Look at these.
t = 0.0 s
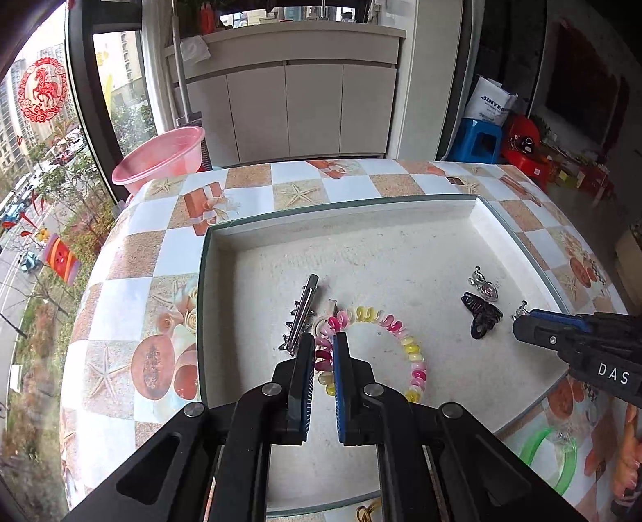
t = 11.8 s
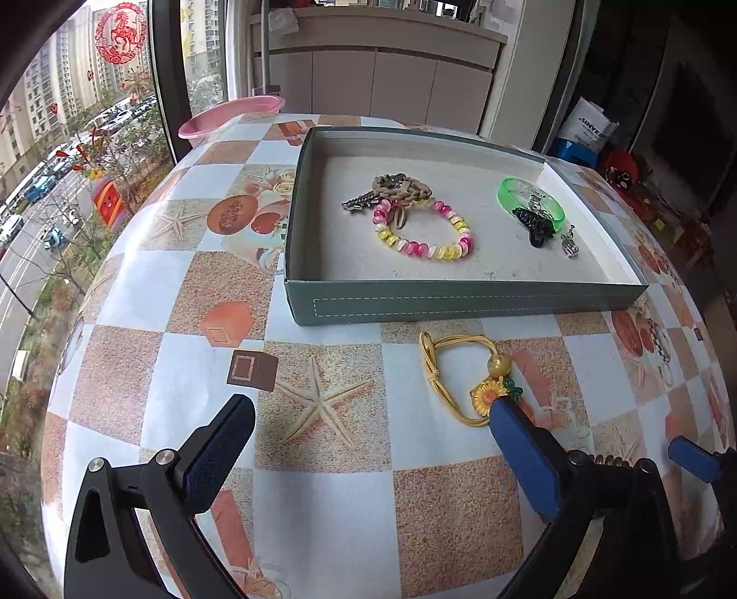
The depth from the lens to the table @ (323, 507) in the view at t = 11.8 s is 10.0 centimetres.
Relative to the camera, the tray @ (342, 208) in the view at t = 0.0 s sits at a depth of 22.1 centimetres.
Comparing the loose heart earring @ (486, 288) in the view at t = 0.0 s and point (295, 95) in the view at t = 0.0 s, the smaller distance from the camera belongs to the loose heart earring @ (486, 288) in the view at t = 0.0 s.
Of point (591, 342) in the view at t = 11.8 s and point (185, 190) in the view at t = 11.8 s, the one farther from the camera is point (185, 190) in the view at t = 11.8 s.
